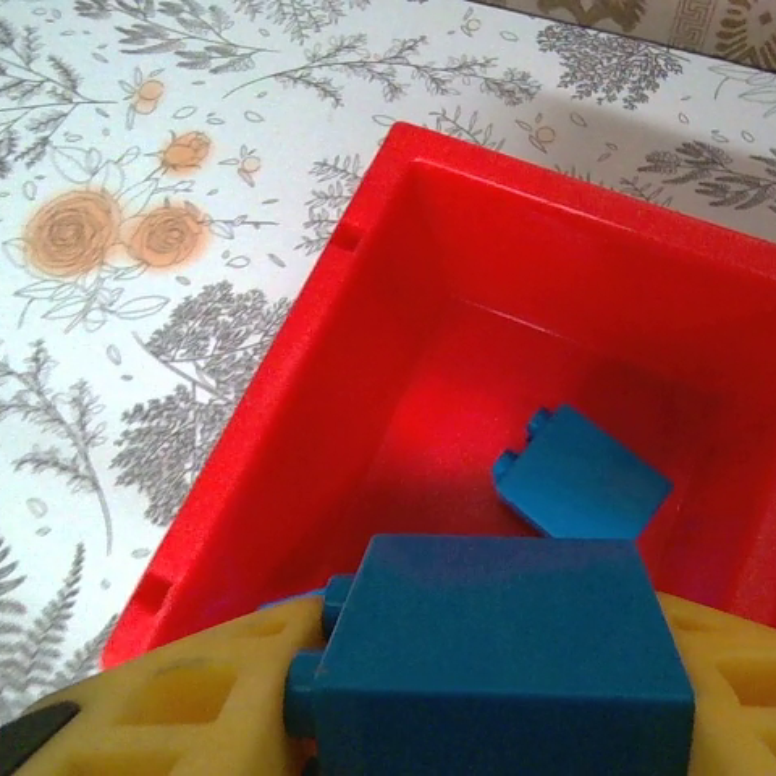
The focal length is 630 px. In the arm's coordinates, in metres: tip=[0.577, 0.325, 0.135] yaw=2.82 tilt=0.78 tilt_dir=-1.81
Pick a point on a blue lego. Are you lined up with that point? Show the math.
Blue lego: pixel (487, 655)
Where the gripper would land, going straight down: (479, 628)
Gap right in the picture ≈ 0.003 m
Gap up in the picture ≈ -0.002 m
Picture right, in the arm's axes = (cos(yaw), sin(yaw)) = (cos(2.82), sin(2.82)) = (-0.949, 0.316)
Picture up, in the arm's axes = (-sin(yaw), cos(yaw)) = (-0.316, -0.949)
Move = gap right * picture right + gap up * picture up = 0.003 * (-0.949, 0.316) + (-0.002) * (-0.316, -0.949) = (-0.002, 0.003) m
Target = tip + move = (0.577, 0.325) + (-0.002, 0.003) = (0.575, 0.328) m
Distance to move = sqrt((-0.002)^2 + 0.003^2) = 0.004 m
Lined up (within 0.02 m)? 0.004 < 0.02, so yes
